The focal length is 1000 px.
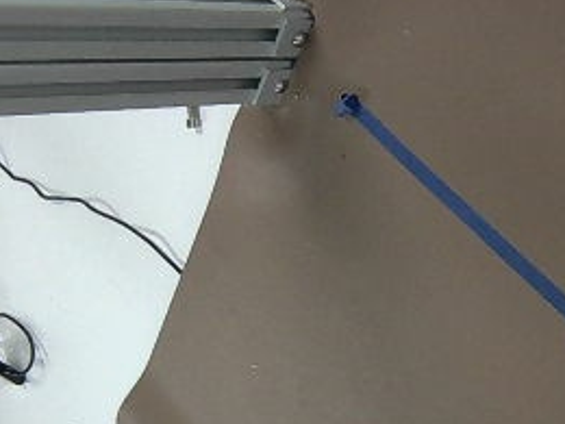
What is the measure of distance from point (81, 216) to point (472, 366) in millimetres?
575

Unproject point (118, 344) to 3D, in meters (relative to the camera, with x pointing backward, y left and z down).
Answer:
(-1.020, 0.164, 0.134)

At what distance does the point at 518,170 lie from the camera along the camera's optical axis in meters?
0.520

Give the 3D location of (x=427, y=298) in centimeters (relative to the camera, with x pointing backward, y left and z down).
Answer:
(-57.6, -8.4, 5.0)

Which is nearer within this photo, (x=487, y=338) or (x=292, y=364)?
(x=487, y=338)

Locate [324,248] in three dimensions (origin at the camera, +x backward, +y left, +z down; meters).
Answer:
(-0.634, -0.027, 0.023)

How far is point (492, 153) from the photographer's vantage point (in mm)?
531

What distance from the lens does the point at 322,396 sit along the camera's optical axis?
0.654 metres

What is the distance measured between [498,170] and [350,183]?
0.109 meters

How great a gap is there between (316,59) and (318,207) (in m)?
0.089

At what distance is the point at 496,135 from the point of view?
52.8 cm

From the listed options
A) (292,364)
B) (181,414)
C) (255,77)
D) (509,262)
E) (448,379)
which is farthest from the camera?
(181,414)

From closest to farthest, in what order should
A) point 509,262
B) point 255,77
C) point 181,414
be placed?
point 509,262, point 255,77, point 181,414

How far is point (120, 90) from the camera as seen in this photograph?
554 millimetres

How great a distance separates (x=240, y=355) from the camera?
0.712m

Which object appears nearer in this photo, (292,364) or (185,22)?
(185,22)

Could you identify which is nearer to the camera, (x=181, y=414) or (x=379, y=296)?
(x=379, y=296)

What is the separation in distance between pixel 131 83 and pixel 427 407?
249 millimetres

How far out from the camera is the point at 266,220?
0.671m

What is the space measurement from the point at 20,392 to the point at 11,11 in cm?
78.9

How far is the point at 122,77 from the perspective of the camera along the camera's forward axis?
0.546 metres

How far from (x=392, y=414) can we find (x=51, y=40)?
28.9cm

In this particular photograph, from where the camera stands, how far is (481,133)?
535 millimetres
